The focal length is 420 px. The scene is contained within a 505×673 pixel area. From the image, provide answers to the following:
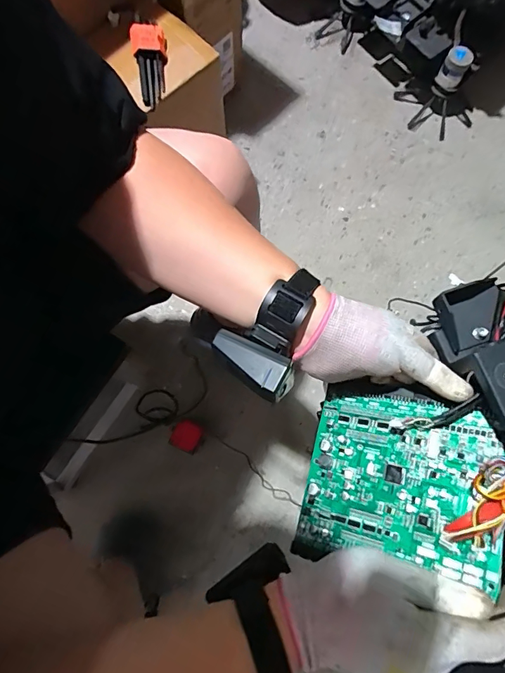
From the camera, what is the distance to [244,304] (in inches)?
13.39

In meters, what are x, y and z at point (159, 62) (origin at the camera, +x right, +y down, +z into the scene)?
(-0.150, -0.444, 0.675)

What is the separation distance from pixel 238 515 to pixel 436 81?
43.67 inches

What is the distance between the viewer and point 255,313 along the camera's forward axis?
1.116ft

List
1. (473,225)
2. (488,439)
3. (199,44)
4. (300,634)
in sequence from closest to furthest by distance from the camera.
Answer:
(300,634)
(488,439)
(199,44)
(473,225)

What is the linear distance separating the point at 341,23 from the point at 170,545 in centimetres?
134.8

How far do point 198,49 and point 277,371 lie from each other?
2.136 ft

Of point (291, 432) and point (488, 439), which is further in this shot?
point (291, 432)

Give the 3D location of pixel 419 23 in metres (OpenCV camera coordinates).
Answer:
(0.401, -0.754, 0.983)

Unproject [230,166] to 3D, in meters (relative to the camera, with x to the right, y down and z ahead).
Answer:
(-0.023, -0.181, 0.444)

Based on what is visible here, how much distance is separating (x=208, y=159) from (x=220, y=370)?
22.25 inches

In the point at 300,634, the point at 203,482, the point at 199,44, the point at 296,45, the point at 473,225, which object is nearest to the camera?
the point at 300,634

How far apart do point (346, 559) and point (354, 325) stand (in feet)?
0.562

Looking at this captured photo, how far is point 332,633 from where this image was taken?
27.8cm

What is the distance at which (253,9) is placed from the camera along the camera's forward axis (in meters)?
1.137

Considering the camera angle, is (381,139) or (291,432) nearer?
(291,432)

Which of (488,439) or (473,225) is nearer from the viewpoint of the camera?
(488,439)

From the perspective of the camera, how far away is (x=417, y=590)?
275 mm

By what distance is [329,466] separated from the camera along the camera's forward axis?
0.376 m

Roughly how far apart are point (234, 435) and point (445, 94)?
0.973m

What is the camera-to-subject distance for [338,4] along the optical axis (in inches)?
43.16

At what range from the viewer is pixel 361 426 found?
0.378 metres

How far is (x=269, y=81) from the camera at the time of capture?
1090 millimetres
